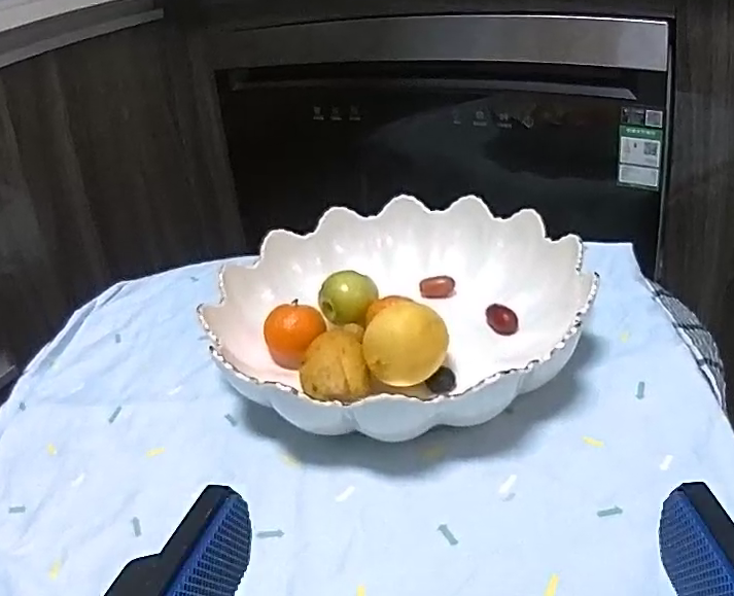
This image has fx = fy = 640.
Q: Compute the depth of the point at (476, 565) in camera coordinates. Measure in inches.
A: I'd say 12 inches.
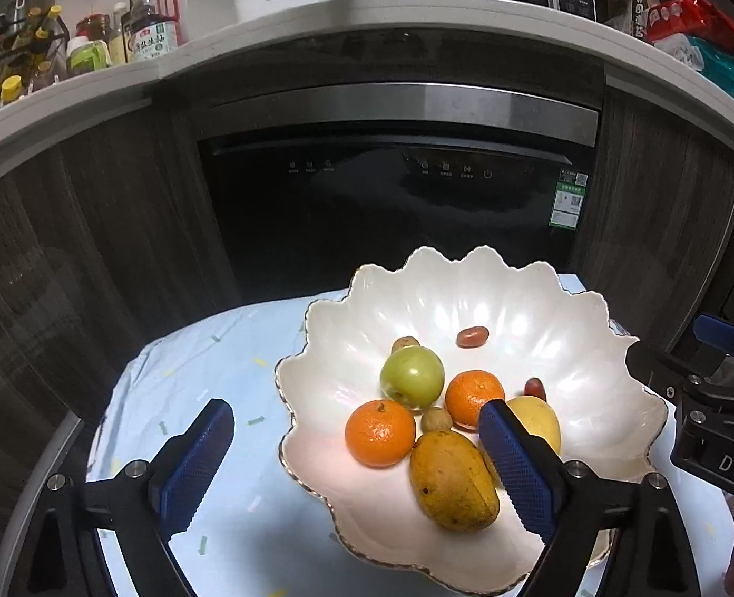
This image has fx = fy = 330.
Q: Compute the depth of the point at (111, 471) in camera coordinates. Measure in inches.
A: I'd say 7 inches.
